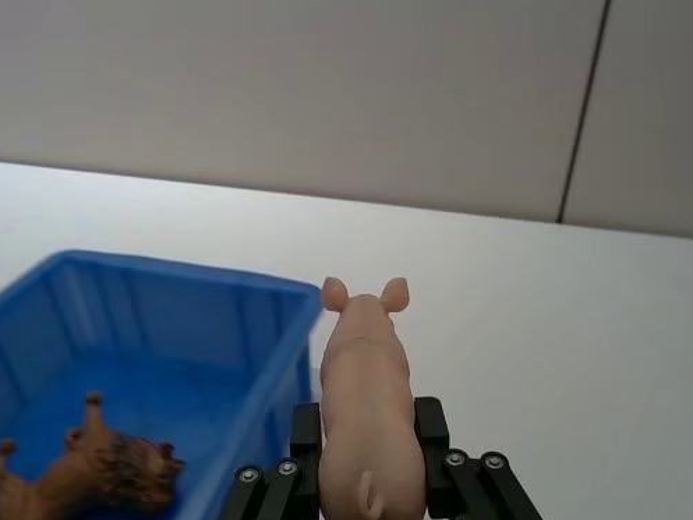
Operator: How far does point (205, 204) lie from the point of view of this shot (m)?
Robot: 0.560
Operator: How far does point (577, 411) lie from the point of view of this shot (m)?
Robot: 0.326
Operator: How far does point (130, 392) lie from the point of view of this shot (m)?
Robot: 0.339
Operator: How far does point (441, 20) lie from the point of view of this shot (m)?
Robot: 0.467
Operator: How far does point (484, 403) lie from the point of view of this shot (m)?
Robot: 0.334
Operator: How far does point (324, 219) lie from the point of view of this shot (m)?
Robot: 0.533
